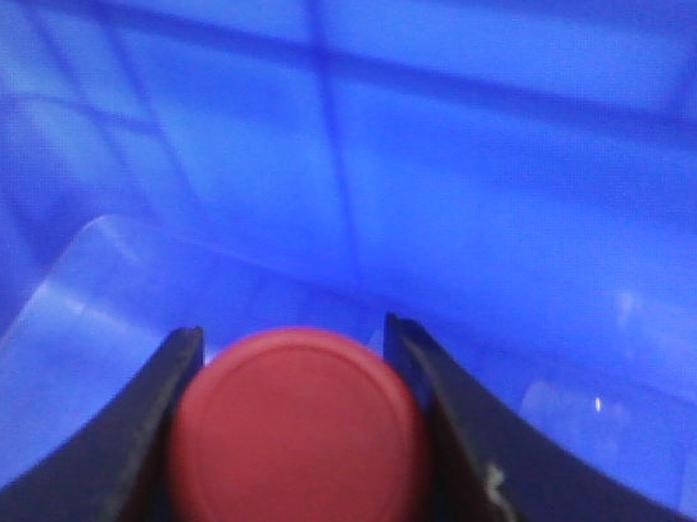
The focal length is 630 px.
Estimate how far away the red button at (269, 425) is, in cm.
8.9
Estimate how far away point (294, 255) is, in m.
0.224
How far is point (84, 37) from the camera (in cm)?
16.9
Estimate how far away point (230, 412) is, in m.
0.089
